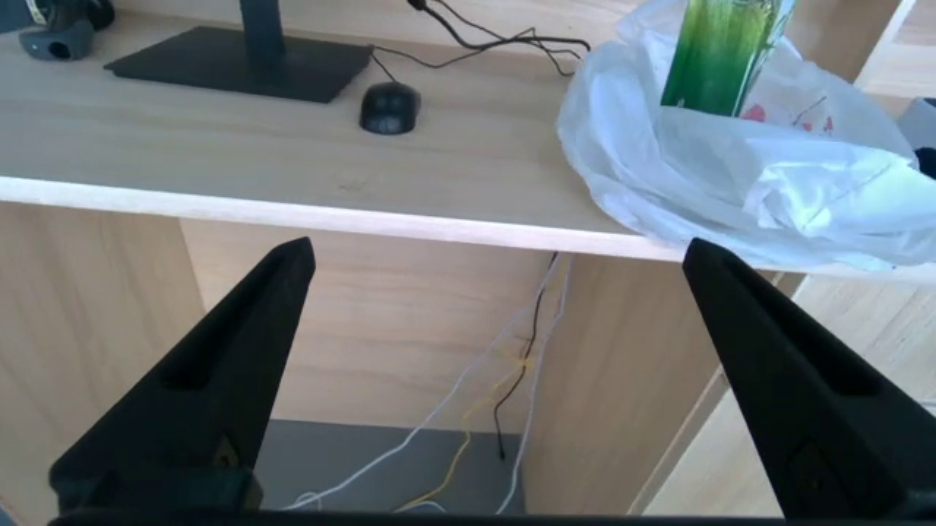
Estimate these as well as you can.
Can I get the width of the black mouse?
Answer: 1.9 in.
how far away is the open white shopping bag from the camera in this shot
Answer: 9.9 in.
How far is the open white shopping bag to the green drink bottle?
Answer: 4.6 in.
